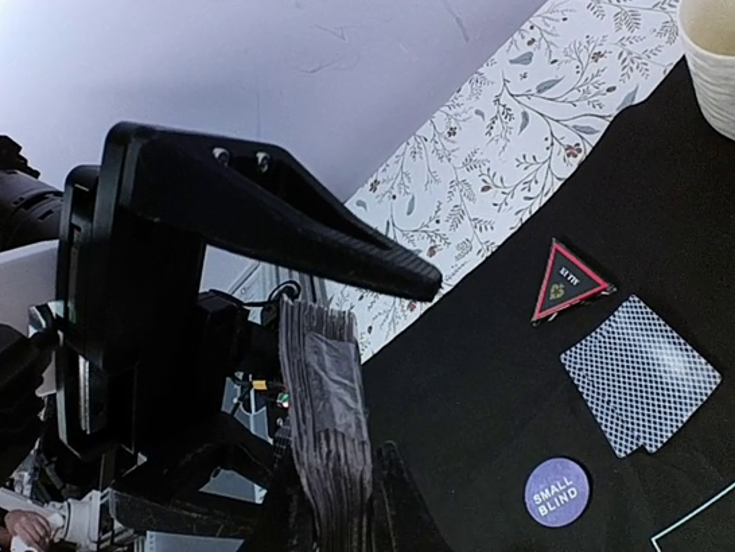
How far the fingers are from the triangle at pixel (570, 282)? I need it in millimeters. Estimated at 265 millimeters.
Is the cream mug at pixel (719, 63) leftwards compared to the claw? Write 1 for yes and 0 for no. 0
Tell me whether the cream mug at pixel (719, 63) is above or below the gripper axis in the wrist view, and how far. I need it in millimeters. Around 92 millimeters up, I think.
How far is the cream mug at pixel (719, 63) in front of your fingers, counting only the direction they point? I need it in millimeters. 149 millimeters or so.
